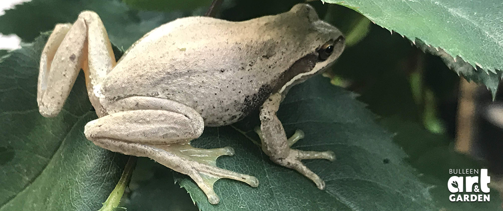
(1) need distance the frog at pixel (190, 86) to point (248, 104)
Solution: 10 mm
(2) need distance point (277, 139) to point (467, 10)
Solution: 31 mm
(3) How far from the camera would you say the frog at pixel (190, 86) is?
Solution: 61 mm
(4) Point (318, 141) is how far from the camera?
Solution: 66 mm
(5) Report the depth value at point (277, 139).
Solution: 64 mm
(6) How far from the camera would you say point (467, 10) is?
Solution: 49 mm
